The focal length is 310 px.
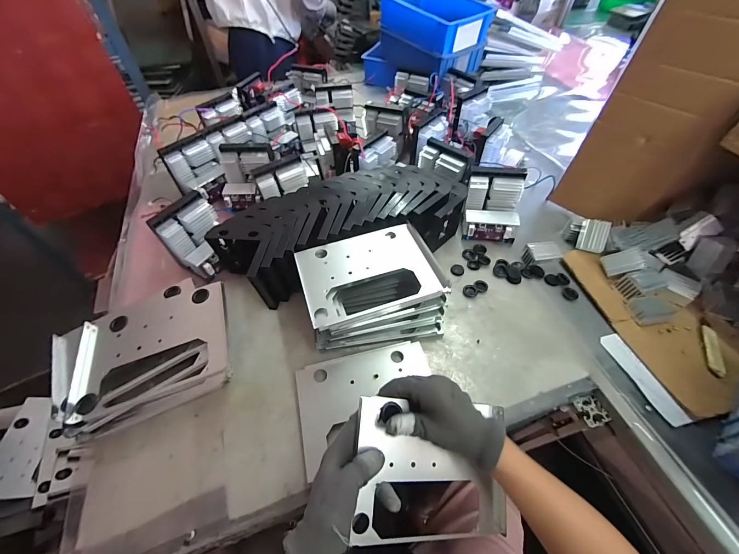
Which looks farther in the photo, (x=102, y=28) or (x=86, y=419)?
(x=102, y=28)

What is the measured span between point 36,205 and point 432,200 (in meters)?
1.377

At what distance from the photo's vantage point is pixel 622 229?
0.580 m

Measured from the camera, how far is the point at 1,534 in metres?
0.631

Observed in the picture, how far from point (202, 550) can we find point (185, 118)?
861 millimetres

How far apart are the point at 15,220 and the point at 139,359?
1178 mm

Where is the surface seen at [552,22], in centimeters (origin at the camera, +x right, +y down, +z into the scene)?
(85.4, -118.8, 146.0)

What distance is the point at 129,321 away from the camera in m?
0.461

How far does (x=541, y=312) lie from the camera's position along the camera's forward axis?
55.4cm

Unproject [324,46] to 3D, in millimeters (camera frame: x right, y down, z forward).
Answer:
(-228, -1160, 1578)

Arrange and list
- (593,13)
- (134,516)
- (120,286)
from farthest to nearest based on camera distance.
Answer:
(593,13), (120,286), (134,516)

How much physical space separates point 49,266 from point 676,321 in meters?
1.900

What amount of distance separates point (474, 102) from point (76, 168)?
1331mm

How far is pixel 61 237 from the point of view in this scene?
118.6 cm

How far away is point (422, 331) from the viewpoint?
0.508 m

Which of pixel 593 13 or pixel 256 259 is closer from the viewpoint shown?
pixel 256 259

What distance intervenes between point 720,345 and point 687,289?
0.097 metres

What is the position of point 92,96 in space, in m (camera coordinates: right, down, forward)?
(-0.874, -0.571, 0.991)

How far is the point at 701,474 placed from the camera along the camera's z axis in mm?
399

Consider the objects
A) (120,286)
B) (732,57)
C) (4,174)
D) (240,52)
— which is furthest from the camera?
(240,52)

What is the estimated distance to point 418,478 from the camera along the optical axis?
36.8cm

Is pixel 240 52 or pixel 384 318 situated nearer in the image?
pixel 384 318

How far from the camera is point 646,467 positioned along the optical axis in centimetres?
43.6
